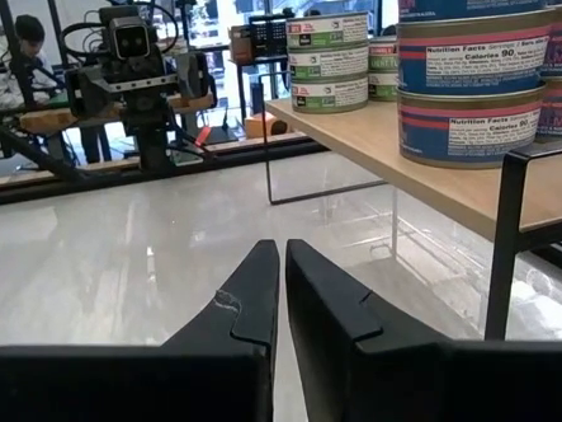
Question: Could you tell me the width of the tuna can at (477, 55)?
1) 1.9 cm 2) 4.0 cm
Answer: 2) 4.0 cm

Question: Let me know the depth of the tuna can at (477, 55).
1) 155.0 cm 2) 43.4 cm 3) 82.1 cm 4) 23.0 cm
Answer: 4) 23.0 cm

